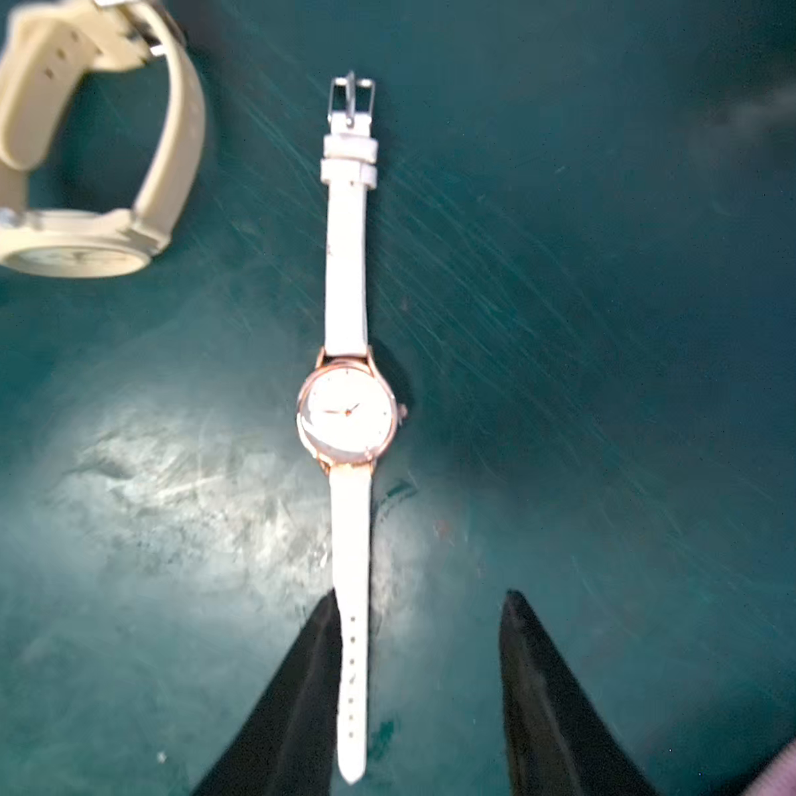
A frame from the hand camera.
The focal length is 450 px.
The move that takes the tool tip to the white-strapped watch at [349, 276], in its own frame, is 1.9 cm left, 5.5 cm up and 6.3 cm forward.
